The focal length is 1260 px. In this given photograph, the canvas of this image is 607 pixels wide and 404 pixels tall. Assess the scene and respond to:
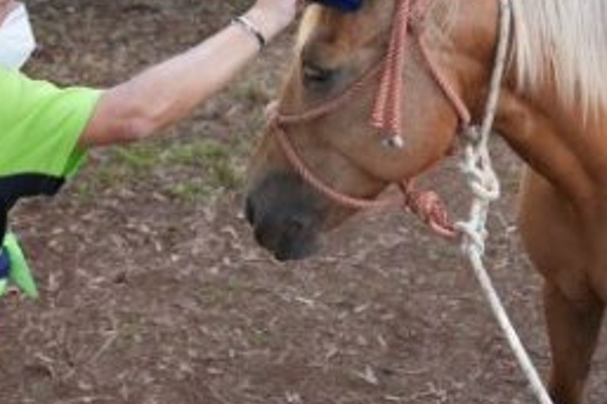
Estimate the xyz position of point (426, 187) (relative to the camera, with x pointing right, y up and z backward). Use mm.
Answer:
(564, 65, -5774)

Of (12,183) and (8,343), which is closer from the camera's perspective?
(12,183)

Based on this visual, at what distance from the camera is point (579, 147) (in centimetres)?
263

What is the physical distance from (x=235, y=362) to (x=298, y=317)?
37 centimetres

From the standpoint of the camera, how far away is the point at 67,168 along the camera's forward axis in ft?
7.39

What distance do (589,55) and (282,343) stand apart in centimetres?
231

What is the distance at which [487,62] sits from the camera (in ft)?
8.15

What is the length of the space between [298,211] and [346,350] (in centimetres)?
202

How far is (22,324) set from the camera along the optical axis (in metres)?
4.67

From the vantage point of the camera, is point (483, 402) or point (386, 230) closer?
point (483, 402)

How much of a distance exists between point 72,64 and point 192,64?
470 cm

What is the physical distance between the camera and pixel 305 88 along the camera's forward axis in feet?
8.20

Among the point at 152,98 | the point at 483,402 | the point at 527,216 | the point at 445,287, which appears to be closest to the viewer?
the point at 152,98

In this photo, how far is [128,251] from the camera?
516 cm

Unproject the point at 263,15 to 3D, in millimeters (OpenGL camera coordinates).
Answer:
(-73, 341, -2306)

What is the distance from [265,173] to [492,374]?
6.67 feet

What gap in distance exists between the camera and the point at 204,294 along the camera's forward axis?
16.0 ft

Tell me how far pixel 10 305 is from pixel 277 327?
995 mm

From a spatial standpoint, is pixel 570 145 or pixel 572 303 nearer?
pixel 570 145

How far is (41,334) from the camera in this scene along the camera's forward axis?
4620 mm

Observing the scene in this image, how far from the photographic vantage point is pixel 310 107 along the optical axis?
8.20 ft

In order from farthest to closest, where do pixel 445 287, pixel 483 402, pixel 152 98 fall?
1. pixel 445 287
2. pixel 483 402
3. pixel 152 98

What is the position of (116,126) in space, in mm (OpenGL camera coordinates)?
(-324, 133, -2230)
